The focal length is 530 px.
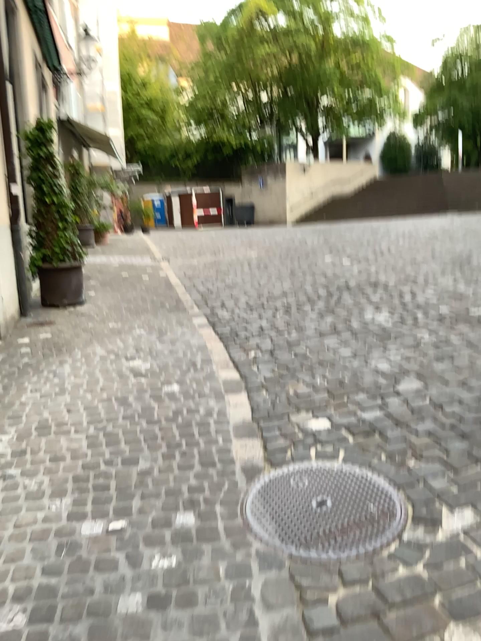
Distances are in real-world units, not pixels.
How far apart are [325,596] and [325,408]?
5.24ft

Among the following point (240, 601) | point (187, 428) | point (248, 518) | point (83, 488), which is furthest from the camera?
point (187, 428)

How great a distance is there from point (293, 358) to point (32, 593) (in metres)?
2.83

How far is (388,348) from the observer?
4.46 meters

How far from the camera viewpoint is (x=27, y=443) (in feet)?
9.79

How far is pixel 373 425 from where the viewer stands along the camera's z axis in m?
3.13

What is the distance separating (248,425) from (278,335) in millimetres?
1850

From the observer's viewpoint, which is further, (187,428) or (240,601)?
(187,428)

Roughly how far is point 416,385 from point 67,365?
2652 millimetres

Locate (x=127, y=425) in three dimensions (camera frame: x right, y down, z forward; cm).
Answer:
(-68, 64, 318)

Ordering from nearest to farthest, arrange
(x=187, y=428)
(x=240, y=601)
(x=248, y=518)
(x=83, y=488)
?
1. (x=240, y=601)
2. (x=248, y=518)
3. (x=83, y=488)
4. (x=187, y=428)

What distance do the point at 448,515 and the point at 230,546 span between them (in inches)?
36.8

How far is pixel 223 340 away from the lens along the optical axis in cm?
491

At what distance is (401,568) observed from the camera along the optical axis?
2.01 metres

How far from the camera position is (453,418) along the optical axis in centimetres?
311

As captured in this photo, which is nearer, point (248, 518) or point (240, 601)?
point (240, 601)

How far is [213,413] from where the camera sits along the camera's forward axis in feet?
11.1

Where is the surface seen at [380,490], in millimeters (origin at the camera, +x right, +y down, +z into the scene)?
(647, 800, 2484)

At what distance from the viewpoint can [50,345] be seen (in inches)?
189

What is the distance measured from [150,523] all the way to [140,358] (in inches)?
87.9

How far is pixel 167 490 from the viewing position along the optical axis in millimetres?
2543

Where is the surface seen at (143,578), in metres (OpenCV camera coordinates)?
(-0.37, 0.96, 1.98)

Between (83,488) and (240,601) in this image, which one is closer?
(240,601)
